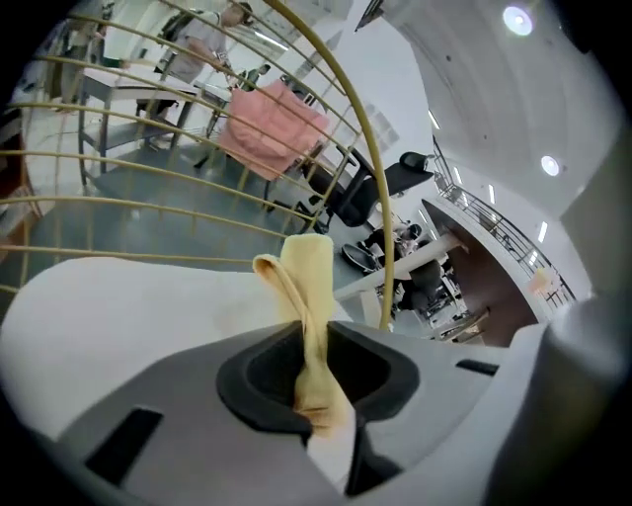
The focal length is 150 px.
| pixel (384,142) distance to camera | 251 centimeters |
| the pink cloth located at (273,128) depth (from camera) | 101 centimeters |
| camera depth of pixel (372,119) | 222 centimeters |
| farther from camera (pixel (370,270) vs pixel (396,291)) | pixel (396,291) |
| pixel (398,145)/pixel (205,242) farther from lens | pixel (398,145) |
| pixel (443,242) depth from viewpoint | 31 centimeters |
